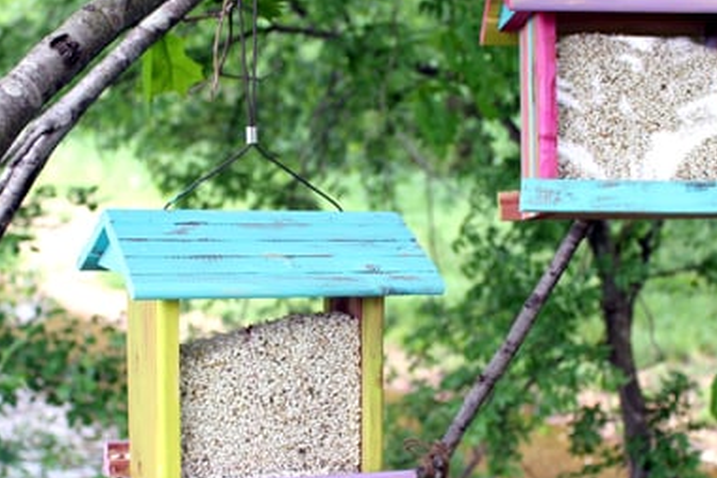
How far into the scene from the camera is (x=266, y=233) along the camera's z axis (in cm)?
211

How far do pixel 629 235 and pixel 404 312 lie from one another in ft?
17.3

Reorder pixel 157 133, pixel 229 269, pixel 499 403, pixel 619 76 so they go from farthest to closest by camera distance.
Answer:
pixel 157 133 → pixel 499 403 → pixel 619 76 → pixel 229 269

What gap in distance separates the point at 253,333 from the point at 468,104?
403cm

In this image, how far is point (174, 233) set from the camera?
82.2 inches

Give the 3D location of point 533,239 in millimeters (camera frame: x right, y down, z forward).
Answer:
(688, 0, 5081)

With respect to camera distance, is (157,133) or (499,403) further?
(157,133)

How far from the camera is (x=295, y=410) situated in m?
2.16

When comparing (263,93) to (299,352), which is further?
(263,93)

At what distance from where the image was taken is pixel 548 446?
27.7ft

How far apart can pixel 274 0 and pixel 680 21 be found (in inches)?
37.8

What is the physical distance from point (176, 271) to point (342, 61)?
3518mm

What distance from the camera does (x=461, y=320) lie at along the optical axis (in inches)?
211

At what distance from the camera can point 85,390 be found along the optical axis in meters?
4.88

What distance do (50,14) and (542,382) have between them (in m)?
2.78

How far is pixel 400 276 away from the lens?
2063mm

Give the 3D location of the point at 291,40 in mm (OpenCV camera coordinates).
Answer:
(-316, -935, 6144)

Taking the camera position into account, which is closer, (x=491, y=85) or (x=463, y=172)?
(x=491, y=85)

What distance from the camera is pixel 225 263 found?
2032mm

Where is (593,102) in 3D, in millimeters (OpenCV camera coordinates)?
(431, -249, 2370)

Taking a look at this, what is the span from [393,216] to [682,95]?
621 millimetres

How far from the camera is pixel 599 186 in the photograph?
2193mm

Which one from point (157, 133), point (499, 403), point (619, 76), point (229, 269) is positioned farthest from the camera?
point (157, 133)
